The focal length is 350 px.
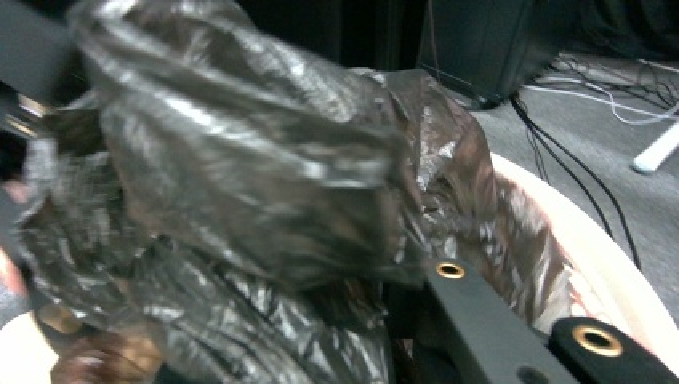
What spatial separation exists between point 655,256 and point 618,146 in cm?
55.3

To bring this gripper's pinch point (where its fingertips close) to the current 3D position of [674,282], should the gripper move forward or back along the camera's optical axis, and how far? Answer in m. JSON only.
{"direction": "forward", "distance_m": 0.956}

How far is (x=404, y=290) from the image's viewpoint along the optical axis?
0.073 m

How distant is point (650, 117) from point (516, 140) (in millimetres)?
644

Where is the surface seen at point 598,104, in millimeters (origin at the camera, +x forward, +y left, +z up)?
(1658, -1245, 418)

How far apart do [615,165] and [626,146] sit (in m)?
0.150

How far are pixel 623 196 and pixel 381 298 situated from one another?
161.8 cm

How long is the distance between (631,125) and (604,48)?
0.527m

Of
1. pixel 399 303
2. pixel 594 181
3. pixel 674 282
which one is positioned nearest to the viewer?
pixel 399 303

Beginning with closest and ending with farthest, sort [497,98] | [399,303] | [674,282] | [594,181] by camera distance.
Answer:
[399,303] → [674,282] → [594,181] → [497,98]

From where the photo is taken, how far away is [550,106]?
167.7cm

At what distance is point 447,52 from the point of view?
1.643 meters

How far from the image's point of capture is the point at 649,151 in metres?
1.392

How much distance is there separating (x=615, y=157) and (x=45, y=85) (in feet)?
5.962

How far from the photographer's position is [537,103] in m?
1.702

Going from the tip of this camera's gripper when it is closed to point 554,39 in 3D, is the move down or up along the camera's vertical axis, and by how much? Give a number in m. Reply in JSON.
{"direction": "up", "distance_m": 0.767}

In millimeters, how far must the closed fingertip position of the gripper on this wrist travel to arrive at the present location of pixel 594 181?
1589

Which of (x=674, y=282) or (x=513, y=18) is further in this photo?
(x=513, y=18)

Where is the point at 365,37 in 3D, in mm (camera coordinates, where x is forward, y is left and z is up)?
(1522, -119, 676)

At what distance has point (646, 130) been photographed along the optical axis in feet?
4.988

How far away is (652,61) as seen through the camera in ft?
5.546

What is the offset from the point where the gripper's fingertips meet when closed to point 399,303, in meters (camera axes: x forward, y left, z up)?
(-0.038, -0.004, -0.017)

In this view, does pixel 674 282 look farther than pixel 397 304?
Yes

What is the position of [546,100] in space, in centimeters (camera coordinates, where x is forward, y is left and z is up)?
(171.0, -102.8, 45.3)

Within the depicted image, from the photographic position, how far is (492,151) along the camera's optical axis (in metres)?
1.503

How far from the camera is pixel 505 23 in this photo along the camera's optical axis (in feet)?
4.638

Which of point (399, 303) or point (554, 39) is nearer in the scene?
point (399, 303)
